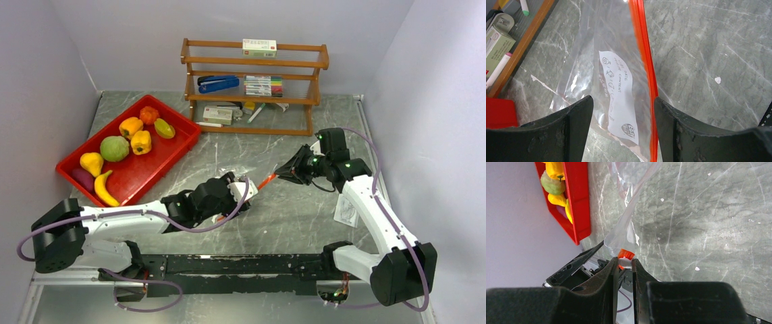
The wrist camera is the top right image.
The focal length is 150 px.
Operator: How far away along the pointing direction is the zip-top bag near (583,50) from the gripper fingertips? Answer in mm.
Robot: 170 millimetres.
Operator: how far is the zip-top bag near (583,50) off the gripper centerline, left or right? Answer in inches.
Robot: 3.6 inches to the left.
